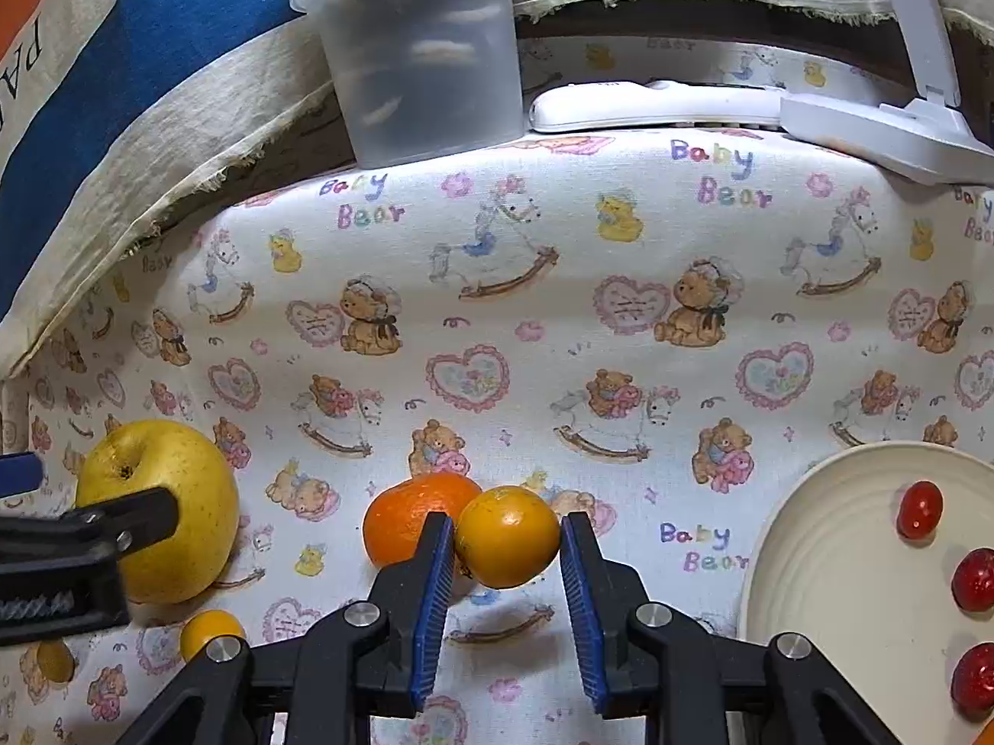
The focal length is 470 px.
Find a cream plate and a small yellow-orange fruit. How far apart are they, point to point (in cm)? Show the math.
Cream plate: at (813, 577), depth ≈ 14.3 cm
Small yellow-orange fruit: at (508, 536), depth ≈ 11.2 cm
Offset across the image ≈ 12.2 cm
Depth offset = 14.3 - 11.2 = 3.1 cm
Total distance = √(offset across the image² + depth offset²) = √(12.2² + 3.1²) = 12.6 cm
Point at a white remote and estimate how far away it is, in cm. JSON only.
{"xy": [652, 104], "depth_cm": 16.5}
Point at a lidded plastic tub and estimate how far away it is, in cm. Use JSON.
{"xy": [423, 42], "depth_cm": 13.4}
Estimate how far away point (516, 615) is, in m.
0.163
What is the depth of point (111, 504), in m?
0.099
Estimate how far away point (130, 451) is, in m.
0.159
